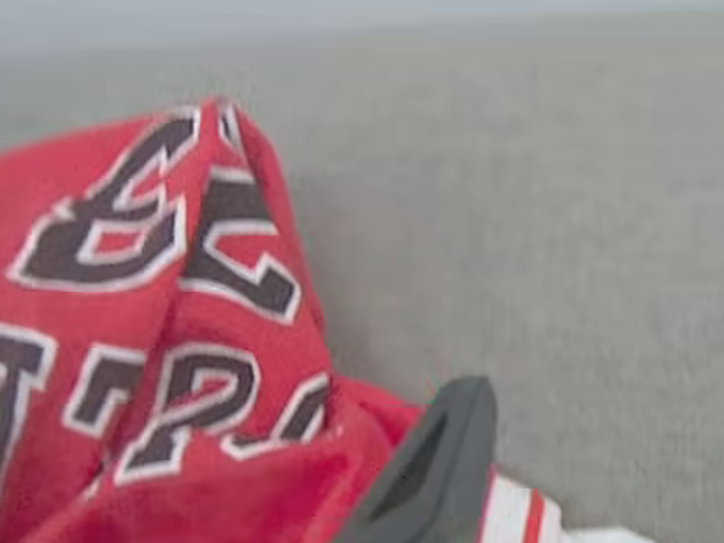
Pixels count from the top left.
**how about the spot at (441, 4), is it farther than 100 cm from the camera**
nope

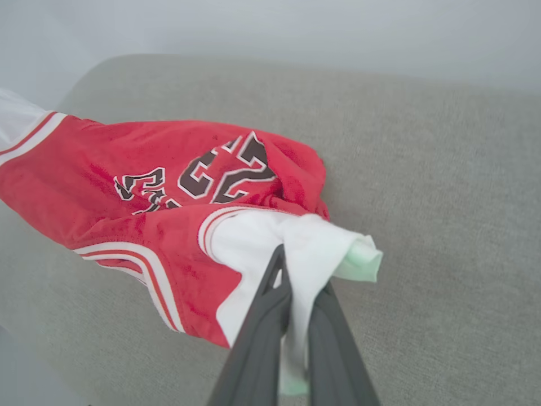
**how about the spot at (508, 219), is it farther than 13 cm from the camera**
yep

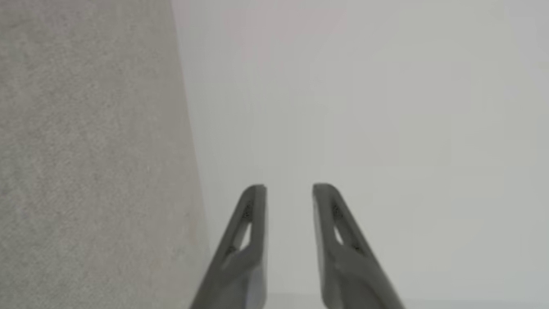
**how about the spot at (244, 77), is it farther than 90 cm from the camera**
nope

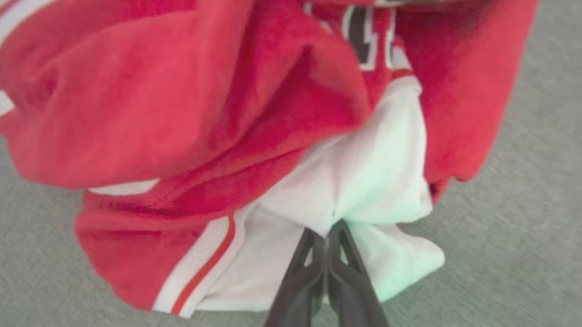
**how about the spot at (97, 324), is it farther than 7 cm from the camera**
yep

